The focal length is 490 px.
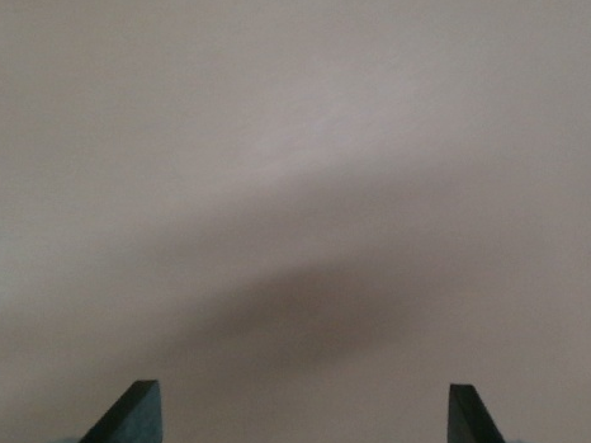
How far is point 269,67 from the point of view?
37.5 cm

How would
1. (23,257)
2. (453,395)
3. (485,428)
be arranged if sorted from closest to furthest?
(485,428), (453,395), (23,257)

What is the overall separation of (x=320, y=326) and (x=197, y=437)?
13.8 cm

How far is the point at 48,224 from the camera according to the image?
39.7 cm

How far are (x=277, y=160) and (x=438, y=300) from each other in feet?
0.560

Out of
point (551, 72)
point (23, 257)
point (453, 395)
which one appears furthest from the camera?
point (23, 257)

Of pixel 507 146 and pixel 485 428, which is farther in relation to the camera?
pixel 507 146

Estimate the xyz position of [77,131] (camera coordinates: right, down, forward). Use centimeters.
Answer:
(-16.4, -6.9, 38.7)

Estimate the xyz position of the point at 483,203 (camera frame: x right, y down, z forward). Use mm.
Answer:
(150, -14, 379)

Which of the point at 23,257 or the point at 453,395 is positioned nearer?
the point at 453,395

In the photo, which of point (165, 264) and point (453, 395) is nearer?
point (453, 395)

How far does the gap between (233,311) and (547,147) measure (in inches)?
11.08

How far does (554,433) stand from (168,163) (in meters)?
0.391

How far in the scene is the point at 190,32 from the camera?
1.229 ft

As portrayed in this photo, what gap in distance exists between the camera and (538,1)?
359 mm

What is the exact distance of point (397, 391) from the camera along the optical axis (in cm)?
40.1

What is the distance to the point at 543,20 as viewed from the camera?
36.0 centimetres

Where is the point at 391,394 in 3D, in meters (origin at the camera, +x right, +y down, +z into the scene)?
(0.079, 0.143, 0.401)

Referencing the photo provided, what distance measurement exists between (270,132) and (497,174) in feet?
0.595

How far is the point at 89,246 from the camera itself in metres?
0.398

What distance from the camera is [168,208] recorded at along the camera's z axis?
0.391 metres

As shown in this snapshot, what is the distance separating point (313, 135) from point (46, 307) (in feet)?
0.823

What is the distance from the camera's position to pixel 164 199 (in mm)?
391
